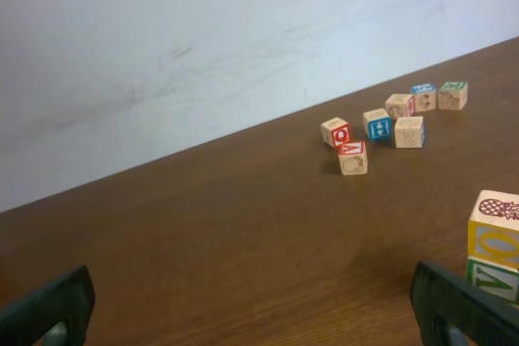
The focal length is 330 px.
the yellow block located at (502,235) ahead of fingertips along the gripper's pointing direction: 8 centimeters
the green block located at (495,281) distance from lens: 20 centimeters
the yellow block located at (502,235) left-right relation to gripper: right
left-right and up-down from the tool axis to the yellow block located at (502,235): 14 centimeters to the right, 4 centimeters down
